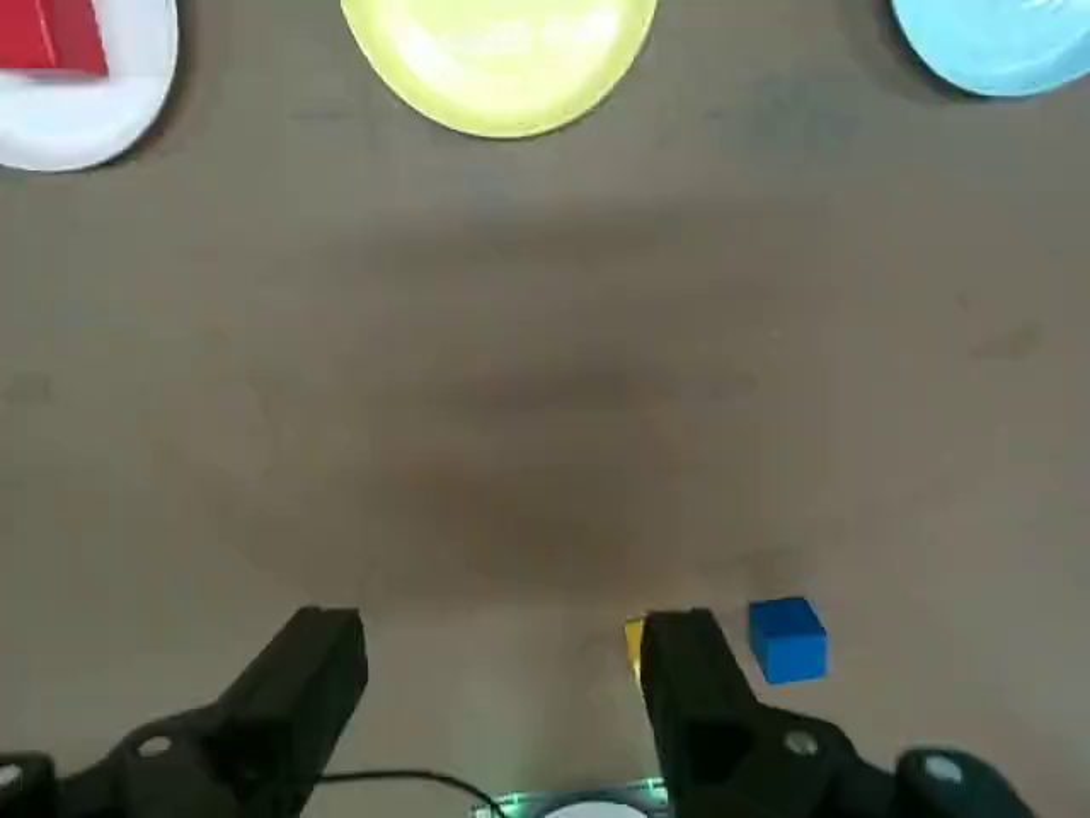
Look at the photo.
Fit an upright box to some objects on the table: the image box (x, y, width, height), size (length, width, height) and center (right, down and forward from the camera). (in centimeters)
blue cube: [749, 596, 79, 89], [5.5, 5.1, 5.2], [20.0, 19.2, 55.5] cm

